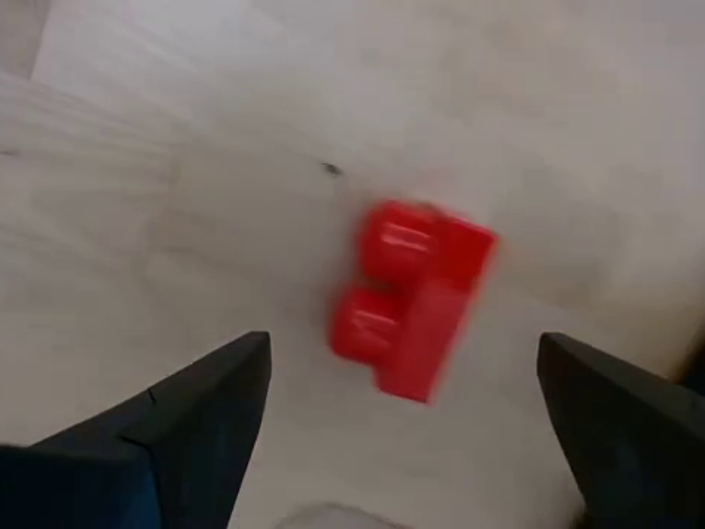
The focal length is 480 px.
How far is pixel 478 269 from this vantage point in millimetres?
155

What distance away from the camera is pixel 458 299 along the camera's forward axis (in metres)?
0.16

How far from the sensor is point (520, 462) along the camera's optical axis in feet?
0.76

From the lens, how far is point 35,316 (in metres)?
0.17

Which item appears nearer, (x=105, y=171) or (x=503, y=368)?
(x=105, y=171)

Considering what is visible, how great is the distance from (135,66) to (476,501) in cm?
23.8

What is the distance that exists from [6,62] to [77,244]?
57mm

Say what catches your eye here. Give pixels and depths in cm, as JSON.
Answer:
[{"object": "small red block", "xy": [409, 299], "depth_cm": 15.9}]

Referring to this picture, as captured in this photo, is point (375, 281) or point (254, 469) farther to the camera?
point (254, 469)

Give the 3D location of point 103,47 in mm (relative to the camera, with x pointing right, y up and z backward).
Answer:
(-76, 66, -145)

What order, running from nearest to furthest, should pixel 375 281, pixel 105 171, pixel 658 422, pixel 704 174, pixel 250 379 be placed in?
1. pixel 658 422
2. pixel 250 379
3. pixel 105 171
4. pixel 375 281
5. pixel 704 174

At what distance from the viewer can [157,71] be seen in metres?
0.15

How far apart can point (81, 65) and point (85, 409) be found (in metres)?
0.12

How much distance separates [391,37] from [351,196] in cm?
5.5

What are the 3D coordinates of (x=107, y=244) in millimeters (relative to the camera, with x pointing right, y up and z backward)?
(-83, 7, -163)

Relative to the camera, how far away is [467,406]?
214mm

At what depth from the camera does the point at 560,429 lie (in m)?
0.10

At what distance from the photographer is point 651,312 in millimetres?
217
